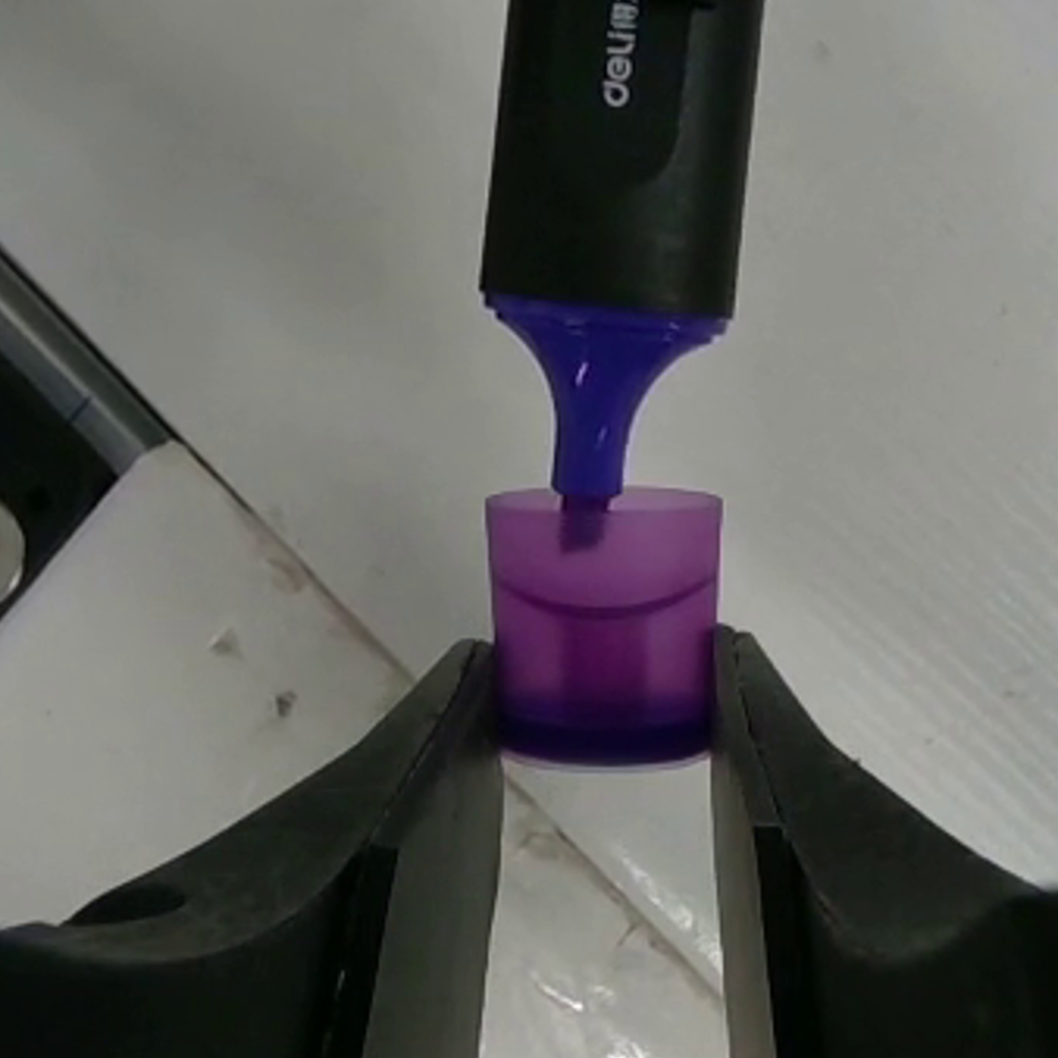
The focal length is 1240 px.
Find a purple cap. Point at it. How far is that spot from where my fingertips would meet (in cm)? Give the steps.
Where the fingertips would meet: pixel (610, 663), depth: about 14.9 cm
Purple cap: pixel (602, 621), depth: about 13.7 cm
Ahead = object depth - fingertip depth = 13.7 - 14.9 = -1.2 cm
Right of the fingertips: about 0.0 cm
Down from the fingertips: about -0.6 cm
Distance = sqrt(ahead^2 + right^2 + down^2) = sqrt((-1.2)^2 + 0.0^2 + (-0.6)^2) = 1.3 cm
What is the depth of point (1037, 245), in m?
0.265
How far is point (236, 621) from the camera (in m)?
0.296
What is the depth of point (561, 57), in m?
0.124
